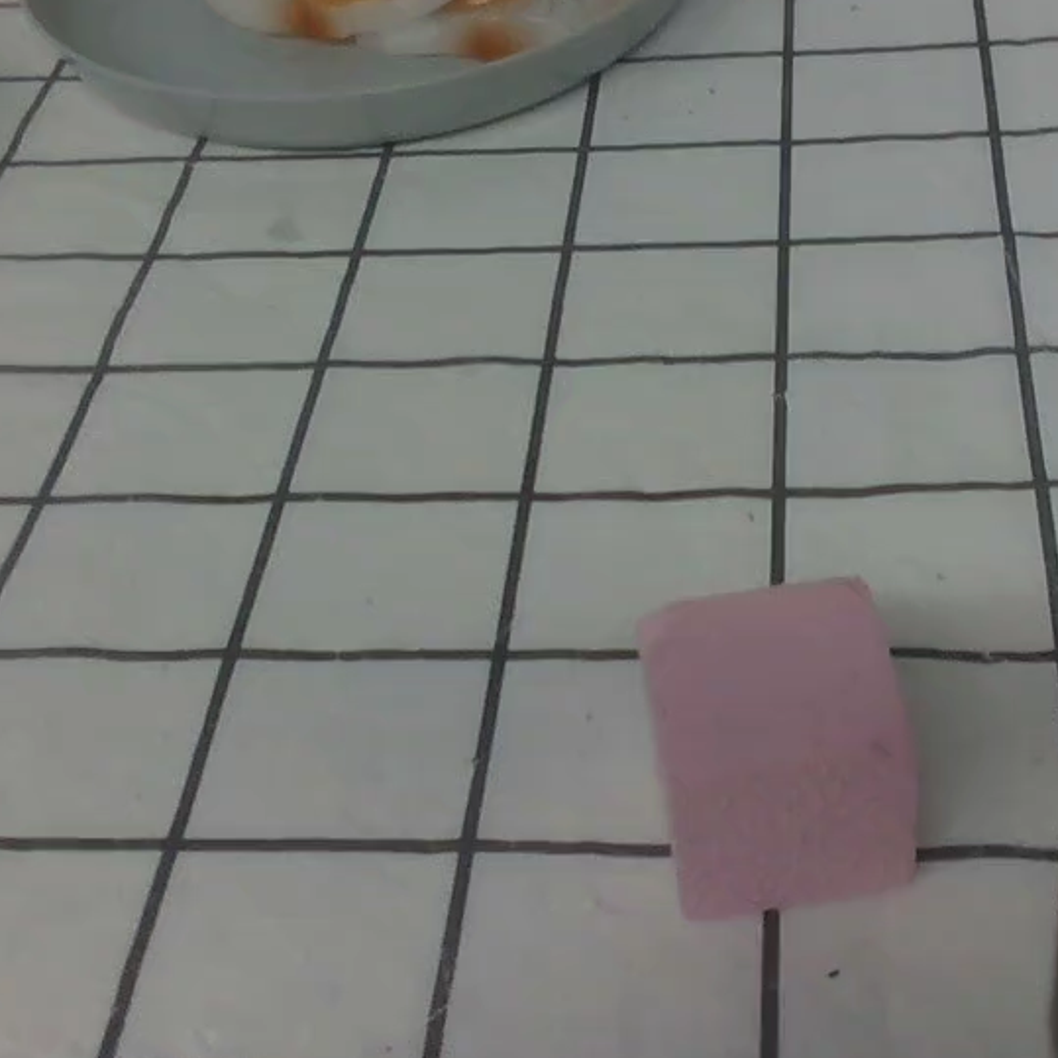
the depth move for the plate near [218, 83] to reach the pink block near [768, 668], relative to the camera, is closer
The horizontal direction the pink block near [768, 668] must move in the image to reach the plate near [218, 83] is left.
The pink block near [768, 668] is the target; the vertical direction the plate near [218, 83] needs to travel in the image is down.
